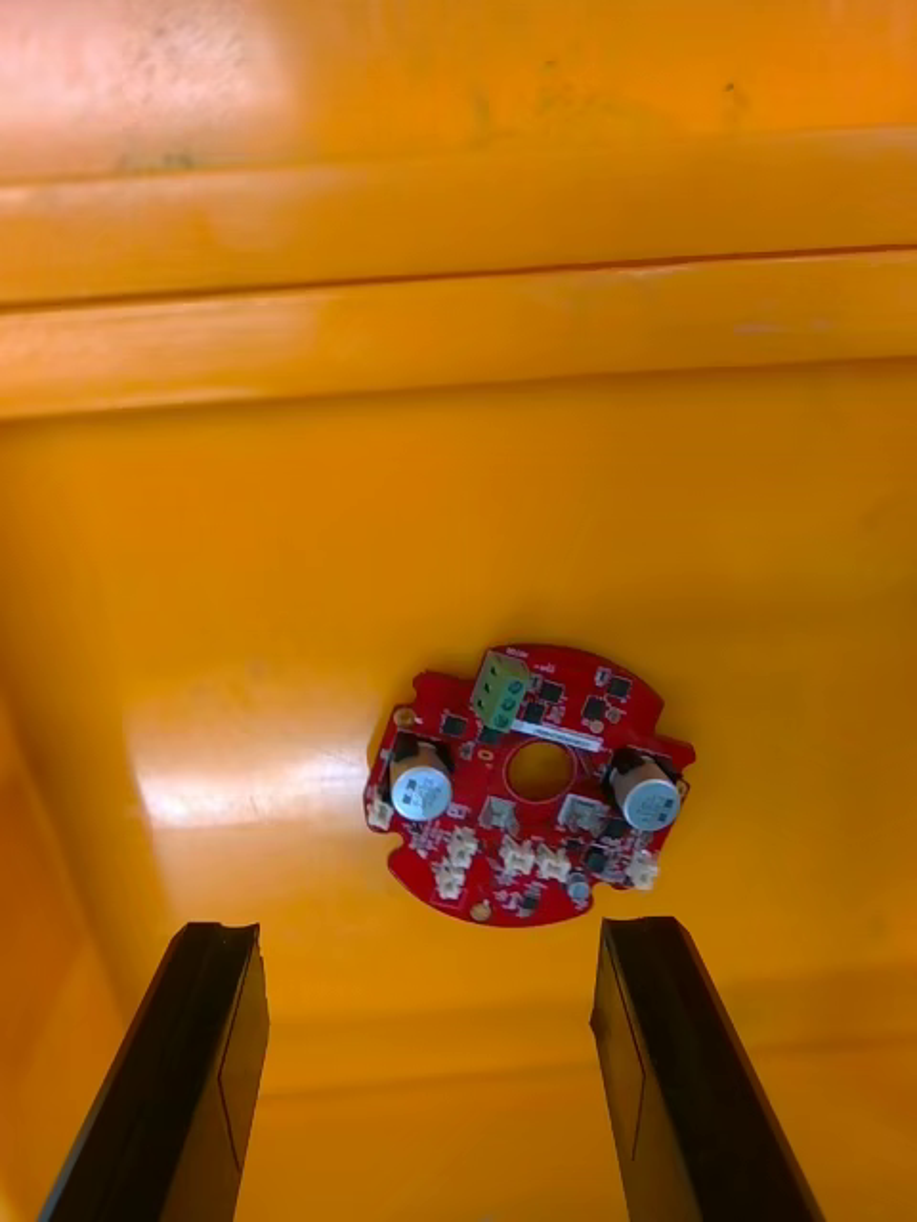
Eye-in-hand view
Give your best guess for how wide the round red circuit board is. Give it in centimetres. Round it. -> 8 centimeters
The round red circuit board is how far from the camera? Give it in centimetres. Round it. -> 22 centimeters
